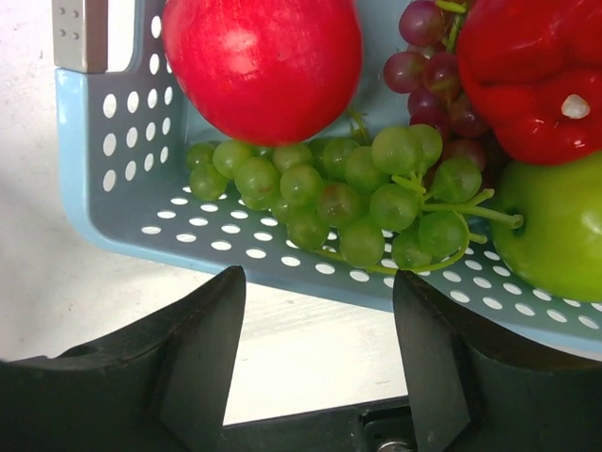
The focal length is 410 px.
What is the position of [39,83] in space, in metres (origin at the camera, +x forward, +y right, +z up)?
(0.226, -0.141, 0.077)

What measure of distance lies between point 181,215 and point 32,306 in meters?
0.170

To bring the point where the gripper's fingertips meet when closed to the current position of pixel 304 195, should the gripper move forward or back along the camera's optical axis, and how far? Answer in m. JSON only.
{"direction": "forward", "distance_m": 0.022}

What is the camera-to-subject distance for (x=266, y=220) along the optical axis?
7.96 inches

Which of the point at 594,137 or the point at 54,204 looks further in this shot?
the point at 54,204

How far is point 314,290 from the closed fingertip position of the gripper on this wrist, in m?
0.016

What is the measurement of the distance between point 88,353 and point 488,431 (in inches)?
2.69

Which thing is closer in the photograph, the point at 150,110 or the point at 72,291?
the point at 150,110

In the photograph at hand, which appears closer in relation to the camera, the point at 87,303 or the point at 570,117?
the point at 570,117

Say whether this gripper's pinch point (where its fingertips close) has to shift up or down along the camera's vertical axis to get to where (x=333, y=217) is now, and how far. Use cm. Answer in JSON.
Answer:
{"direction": "up", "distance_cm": 2.1}

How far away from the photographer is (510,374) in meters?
0.055

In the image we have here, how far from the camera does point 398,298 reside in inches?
5.35

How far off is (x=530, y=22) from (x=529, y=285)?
0.123m

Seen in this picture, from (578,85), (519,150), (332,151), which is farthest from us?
(332,151)

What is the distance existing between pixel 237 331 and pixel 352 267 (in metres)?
0.060

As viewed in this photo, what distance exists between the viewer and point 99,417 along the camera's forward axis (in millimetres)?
56

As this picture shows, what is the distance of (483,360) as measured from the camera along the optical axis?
0.212ft

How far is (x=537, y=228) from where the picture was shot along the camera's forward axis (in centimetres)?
16.4

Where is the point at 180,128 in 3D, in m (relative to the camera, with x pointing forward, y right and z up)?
(0.217, -0.063, 0.051)

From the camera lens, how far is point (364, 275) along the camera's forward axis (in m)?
0.173

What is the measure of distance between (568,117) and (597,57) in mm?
25

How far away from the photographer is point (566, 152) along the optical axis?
0.143 metres

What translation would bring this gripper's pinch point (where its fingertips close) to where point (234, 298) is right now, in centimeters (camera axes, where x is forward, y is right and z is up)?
(-1.5, -2.8, -0.6)

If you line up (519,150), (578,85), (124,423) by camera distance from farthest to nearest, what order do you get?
1. (519,150)
2. (578,85)
3. (124,423)

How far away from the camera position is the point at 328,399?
294 mm

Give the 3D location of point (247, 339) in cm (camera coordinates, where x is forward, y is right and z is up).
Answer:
(28.0, -3.6, -7.7)

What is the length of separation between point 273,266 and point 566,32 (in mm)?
126
